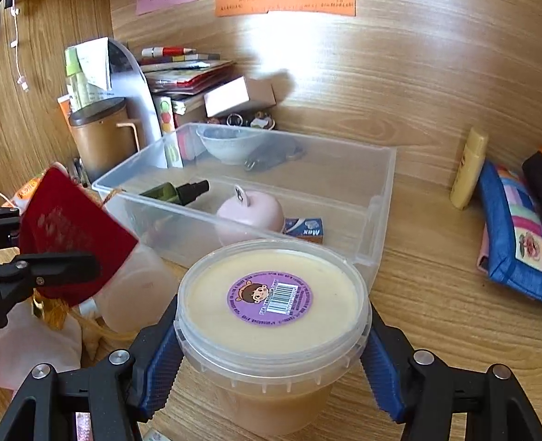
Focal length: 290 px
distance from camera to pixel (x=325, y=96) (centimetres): 36.9
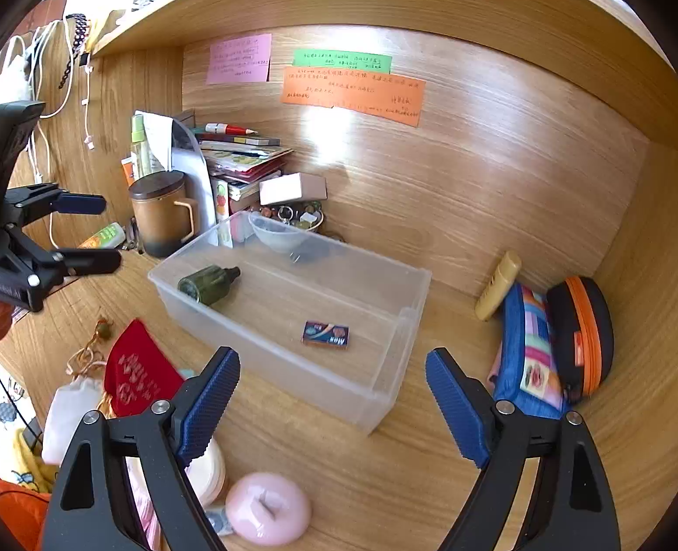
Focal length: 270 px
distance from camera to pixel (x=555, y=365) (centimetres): 21.4
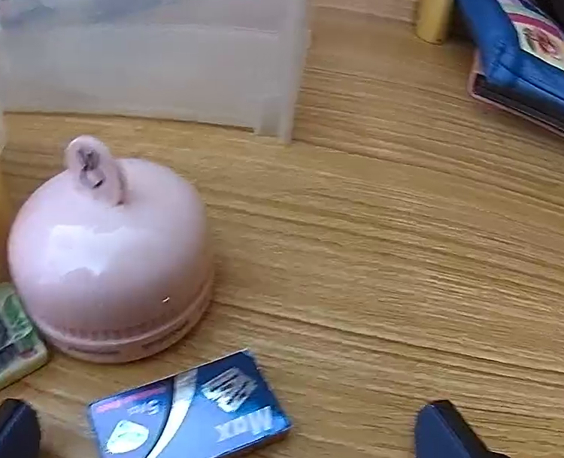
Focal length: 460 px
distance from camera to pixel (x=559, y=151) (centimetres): 26.3
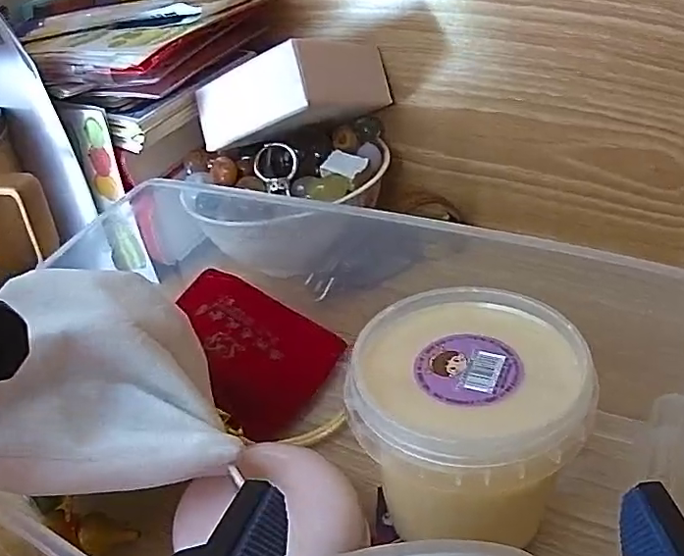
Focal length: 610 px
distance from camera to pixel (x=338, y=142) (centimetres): 30.8
